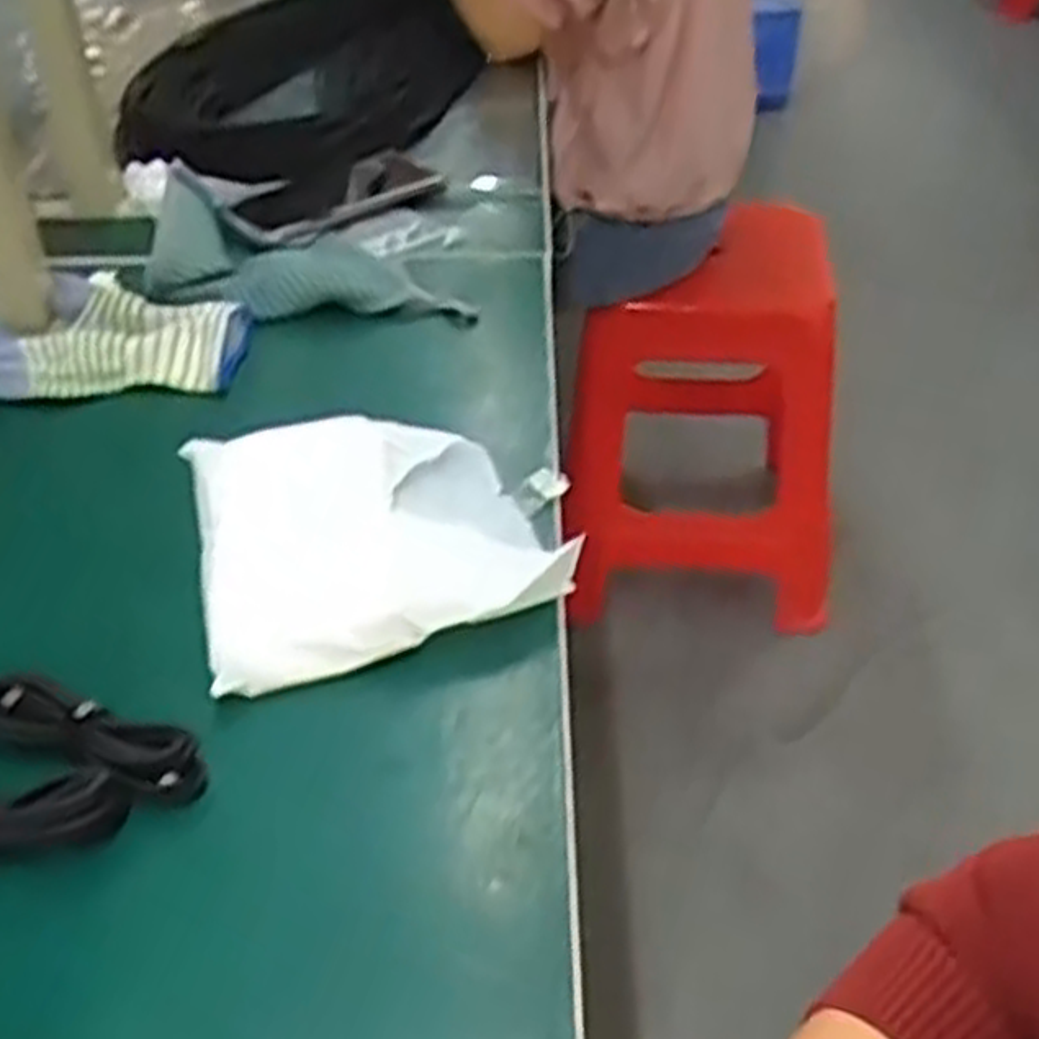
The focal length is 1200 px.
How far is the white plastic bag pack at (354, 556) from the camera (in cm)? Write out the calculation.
Edges: (200, 551), (582, 551)
Physical span ≈ 19.0 cm
Apparent span = 582 − 200 = 382 px
Depth = focal length × physical span ÷ apparent span = 1200 × 19.0 ÷ 382 = 59.7 cm
